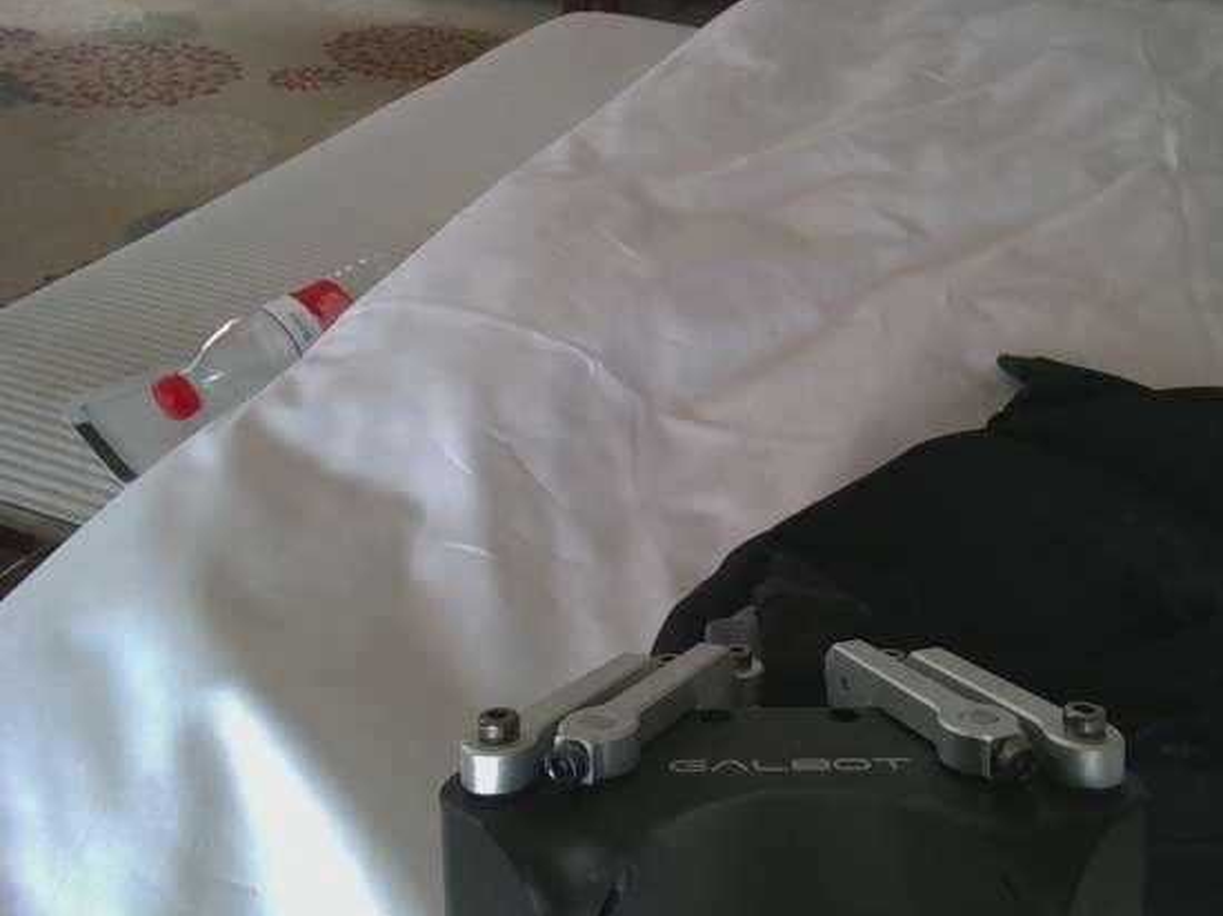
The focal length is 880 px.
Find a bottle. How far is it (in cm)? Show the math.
Pixel: (245, 354)
Edge pixels: (167, 417), (358, 260)
Apparent span = √((358 − 167)² + (417 − 260)²) = 247 px
True span ≈ 18.9 cm
Distance from the camera = focal length × true span / apparent span = 880 × 18.9 / 247 = 67.3 cm
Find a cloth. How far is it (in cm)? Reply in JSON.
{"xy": [1192, 559], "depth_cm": 34.4}
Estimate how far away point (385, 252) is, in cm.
86.8
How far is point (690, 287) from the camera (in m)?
0.485
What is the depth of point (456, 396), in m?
0.380
